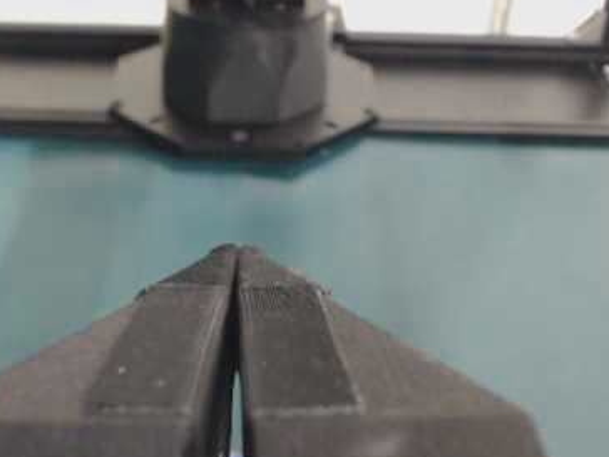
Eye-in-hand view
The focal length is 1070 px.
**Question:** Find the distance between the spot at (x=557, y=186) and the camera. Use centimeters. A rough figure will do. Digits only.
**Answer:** 78

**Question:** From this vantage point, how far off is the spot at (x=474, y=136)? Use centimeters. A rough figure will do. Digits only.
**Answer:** 84

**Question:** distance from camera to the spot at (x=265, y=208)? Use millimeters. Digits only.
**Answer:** 738

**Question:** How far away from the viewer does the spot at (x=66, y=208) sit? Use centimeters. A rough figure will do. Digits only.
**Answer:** 73

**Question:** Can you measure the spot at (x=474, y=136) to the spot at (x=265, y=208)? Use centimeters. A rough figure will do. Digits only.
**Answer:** 20

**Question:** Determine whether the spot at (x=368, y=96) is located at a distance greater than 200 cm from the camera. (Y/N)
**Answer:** N.

